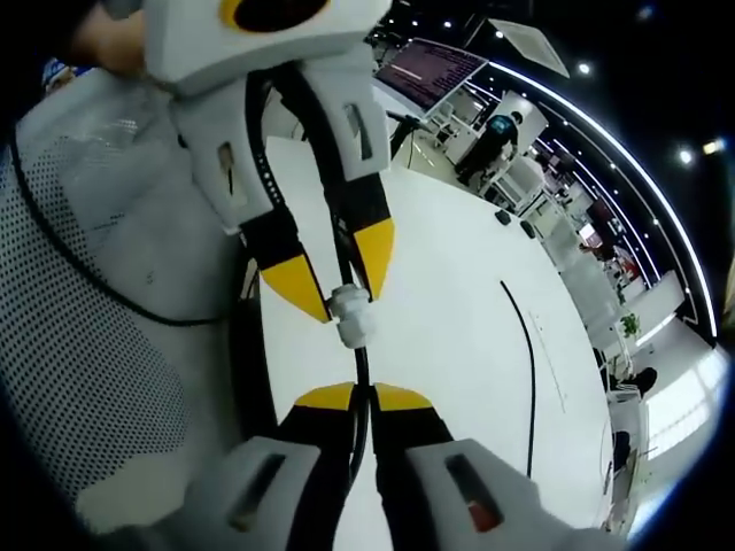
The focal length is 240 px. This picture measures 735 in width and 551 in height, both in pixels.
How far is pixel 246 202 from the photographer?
80mm

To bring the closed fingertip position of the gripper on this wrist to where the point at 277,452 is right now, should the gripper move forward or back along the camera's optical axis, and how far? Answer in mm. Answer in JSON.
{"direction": "back", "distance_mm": 77}

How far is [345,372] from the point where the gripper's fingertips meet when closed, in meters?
0.114

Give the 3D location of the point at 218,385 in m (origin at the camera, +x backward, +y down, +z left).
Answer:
(-0.171, 0.095, 0.131)

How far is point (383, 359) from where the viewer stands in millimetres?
258

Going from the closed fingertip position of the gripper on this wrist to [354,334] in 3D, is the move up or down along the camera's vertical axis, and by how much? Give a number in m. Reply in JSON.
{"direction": "up", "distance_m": 0.034}

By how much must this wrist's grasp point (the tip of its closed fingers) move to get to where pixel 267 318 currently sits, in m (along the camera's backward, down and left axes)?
(-0.099, -0.022, 0.103)

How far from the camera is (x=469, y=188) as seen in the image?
3.411 meters

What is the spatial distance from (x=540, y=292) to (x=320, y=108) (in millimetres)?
766

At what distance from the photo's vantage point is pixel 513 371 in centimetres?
35.0

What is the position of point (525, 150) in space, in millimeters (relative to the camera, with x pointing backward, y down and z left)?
(-4096, -2909, -3606)

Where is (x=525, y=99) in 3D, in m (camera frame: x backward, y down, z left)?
(-3.560, -4.190, -3.697)

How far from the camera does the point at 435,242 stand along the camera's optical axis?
0.447 meters

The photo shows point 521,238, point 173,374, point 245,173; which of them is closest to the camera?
point 245,173

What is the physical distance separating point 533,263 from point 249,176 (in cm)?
89.0

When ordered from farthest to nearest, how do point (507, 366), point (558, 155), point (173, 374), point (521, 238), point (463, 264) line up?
1. point (558, 155)
2. point (521, 238)
3. point (463, 264)
4. point (507, 366)
5. point (173, 374)

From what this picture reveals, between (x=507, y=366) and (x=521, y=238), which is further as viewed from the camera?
(x=521, y=238)

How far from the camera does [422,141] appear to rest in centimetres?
405.4

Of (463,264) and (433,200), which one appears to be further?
(433,200)

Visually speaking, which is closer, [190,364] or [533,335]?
[190,364]

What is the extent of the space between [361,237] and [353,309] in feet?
0.112

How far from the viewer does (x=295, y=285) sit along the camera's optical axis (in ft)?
0.345

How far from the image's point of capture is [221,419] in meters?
0.154

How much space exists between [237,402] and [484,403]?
12.20 inches

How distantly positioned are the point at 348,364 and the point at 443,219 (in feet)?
1.354

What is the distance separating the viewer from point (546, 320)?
52.3cm

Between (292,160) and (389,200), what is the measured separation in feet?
0.671
